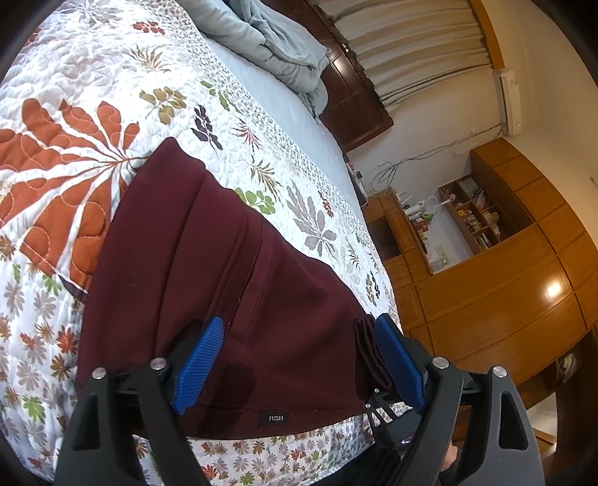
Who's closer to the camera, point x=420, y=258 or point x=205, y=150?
Point x=205, y=150
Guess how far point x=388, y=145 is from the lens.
199.9 cm
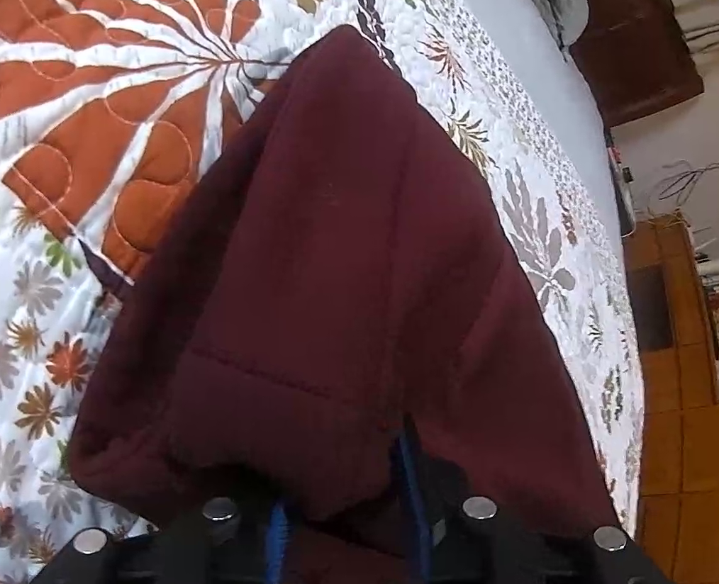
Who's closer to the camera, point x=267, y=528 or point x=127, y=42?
Point x=267, y=528
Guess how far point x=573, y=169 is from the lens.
71.0 cm
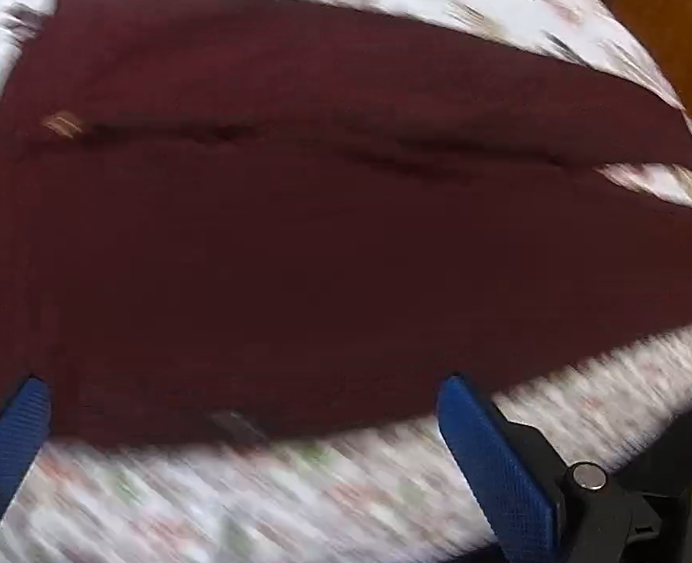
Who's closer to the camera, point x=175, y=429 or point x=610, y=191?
Point x=175, y=429
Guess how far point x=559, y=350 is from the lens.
33.5 cm
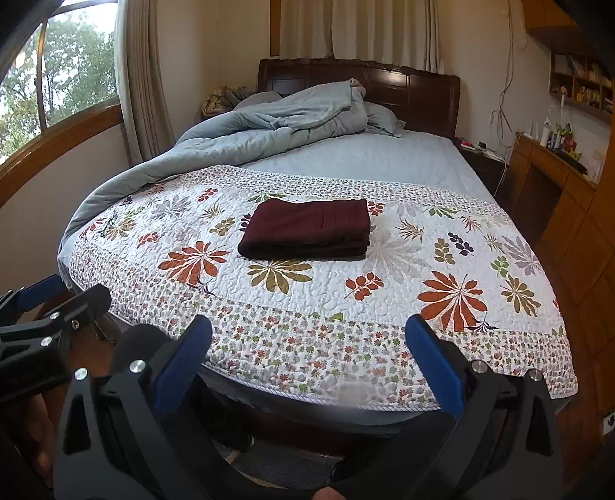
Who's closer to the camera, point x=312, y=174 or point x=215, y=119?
Point x=312, y=174
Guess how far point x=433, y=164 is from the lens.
106.8 cm
